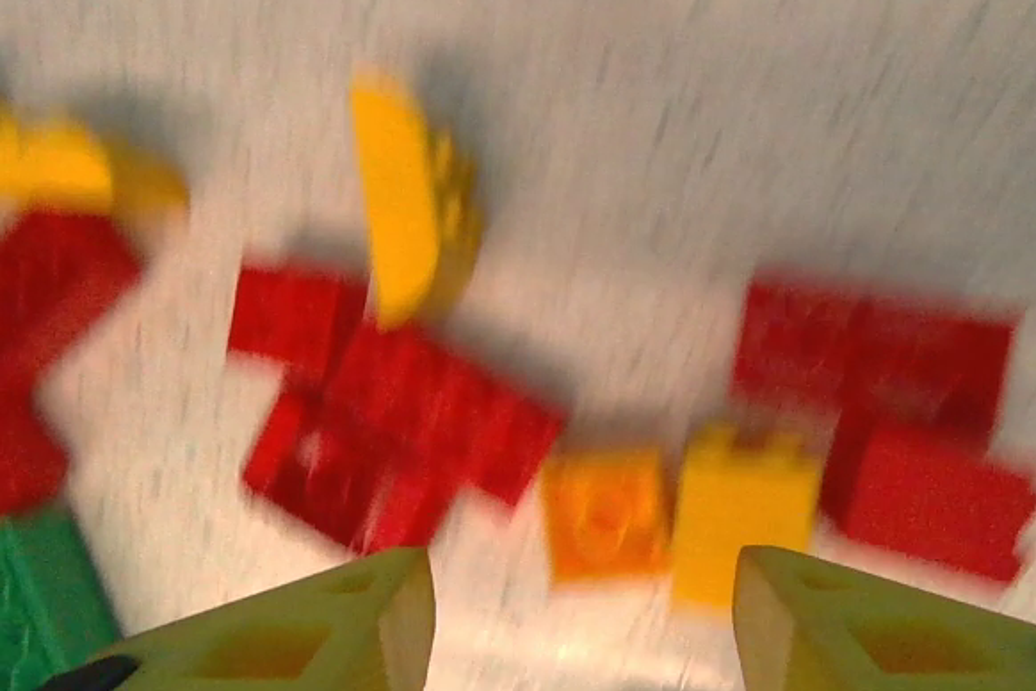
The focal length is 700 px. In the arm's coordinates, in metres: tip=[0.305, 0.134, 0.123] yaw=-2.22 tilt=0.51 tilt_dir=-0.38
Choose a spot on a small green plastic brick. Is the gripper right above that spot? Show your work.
Small green plastic brick: pixel (57, 620)
Going straight down, the gripper lands at: (631, 469)
Gap right in the picture ~ -0.176 m
Gap up in the picture ~ -0.051 m
Picture right, in the arm's axes = (cos(yaw), sin(yaw)) = (cos(-2.22), sin(-2.22)) = (-0.605, -0.797)
Picture up, in the arm's axes = (-sin(yaw), cos(yaw)) = (0.797, -0.605)
Move = gap right * picture right + gap up * picture up = -0.176 * (-0.605, -0.797) + (-0.051) * (0.797, -0.605) = (0.066, 0.171) m
Target = tip + move = (0.305, 0.134) + (0.066, 0.171) = (0.371, 0.305) m
Distance to move = sqrt(0.066**2 + 0.171**2) = 0.183 m
Lined up (within 0.02 m)? 0.183 >= 0.02, so no
